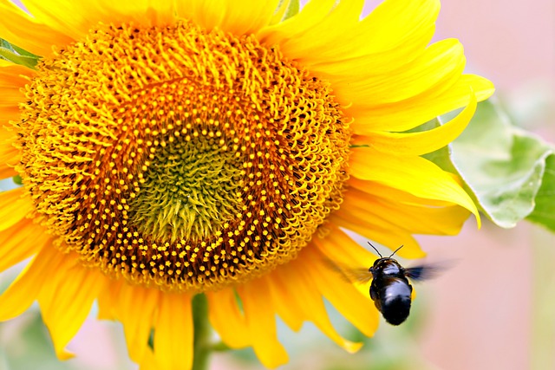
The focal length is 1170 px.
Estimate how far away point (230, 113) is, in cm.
38.9
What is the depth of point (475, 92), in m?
0.39
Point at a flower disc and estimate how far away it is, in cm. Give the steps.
Pixel: (179, 154)
Edges: (16, 128), (346, 175)
Size in pixels = √((346 - 16)² + (175 - 128)²) = 333 px
Actual size ≈ 11.3 cm
Distance from the camera = focal length · actual size / size in pixels = 1170 · 11.3 / 333 = 39.7 cm
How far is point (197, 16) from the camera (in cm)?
38.5
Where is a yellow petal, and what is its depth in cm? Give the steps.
Pixel: (419, 106)
Edges: (351, 126), (492, 85)
Size in pixels = √((492 - 351)² + (126 - 85)²) = 147 px
Actual size ≈ 4.9 cm
Distance from the camera = focal length · actual size / size in pixels = 1170 · 4.9 / 147 = 39.0 cm
